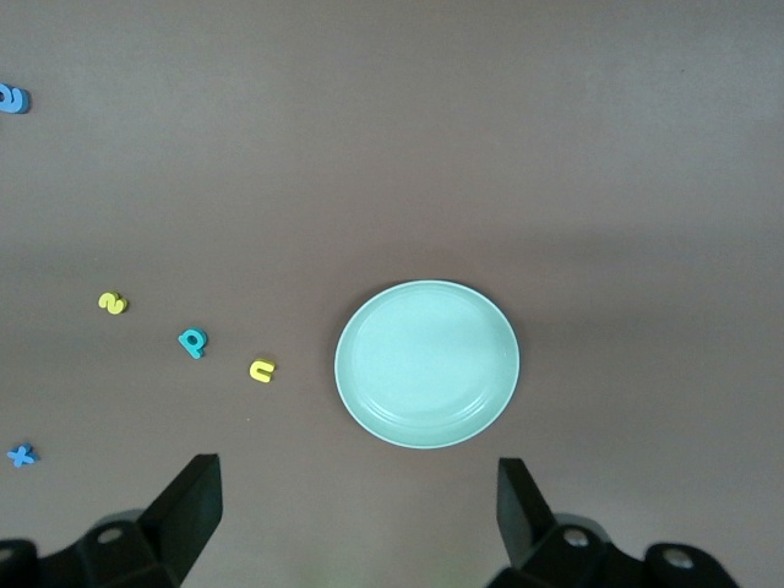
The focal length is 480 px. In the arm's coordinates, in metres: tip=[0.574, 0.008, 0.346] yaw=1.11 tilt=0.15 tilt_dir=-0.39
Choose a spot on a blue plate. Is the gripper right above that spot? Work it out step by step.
Blue plate: pixel (429, 352)
Spot straight below the gripper: (377, 265)
Offset right in the picture ≈ 0.056 m
Offset up in the picture ≈ -0.099 m
Picture right, in the arm's axes = (cos(yaw), sin(yaw)) = (cos(1.11), sin(1.11)) = (0.445, 0.896)
Picture up, in the arm's axes = (-sin(yaw), cos(yaw)) = (-0.896, 0.445)
Move = offset right × picture right + offset up × picture up = 0.056 × (0.445, 0.896) + (-0.099) × (-0.896, 0.445) = (0.114, 0.006) m
Goal = tip + move = (0.574, 0.008) + (0.114, 0.006) = (0.688, 0.014) m
Length of the move = √(0.114² + 0.006²) = 0.114 m
Lined up (within 0.02 m)? 0.114 ≥ 0.02, so no
